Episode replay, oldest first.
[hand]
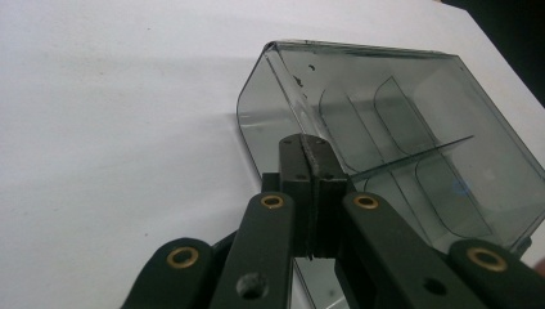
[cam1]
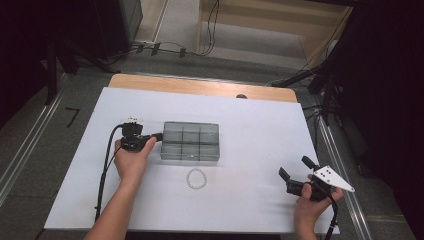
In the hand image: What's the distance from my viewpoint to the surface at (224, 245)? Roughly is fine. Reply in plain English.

From the lens, the surface at (224, 245) is about 7 cm away.

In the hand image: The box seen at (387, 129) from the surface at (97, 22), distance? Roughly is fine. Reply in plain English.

The estimated distance from the surface at (97, 22) to the box seen at (387, 129) is 19 cm.

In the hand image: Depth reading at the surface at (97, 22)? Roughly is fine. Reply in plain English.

The surface at (97, 22) lies at roughly 14 cm from the camera.

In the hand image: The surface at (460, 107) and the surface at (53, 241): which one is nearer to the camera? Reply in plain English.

Of the surface at (460, 107) and the surface at (53, 241), the one in front from the camera's view is the surface at (53, 241).

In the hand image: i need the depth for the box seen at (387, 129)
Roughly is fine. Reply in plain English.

From the lens, the box seen at (387, 129) is about 21 cm away.

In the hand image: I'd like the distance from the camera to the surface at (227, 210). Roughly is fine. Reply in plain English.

The surface at (227, 210) sits 13 cm from the camera.

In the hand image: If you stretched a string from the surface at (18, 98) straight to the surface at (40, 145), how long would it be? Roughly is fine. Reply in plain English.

The distance separating the surface at (18, 98) and the surface at (40, 145) is roughly 2 cm.

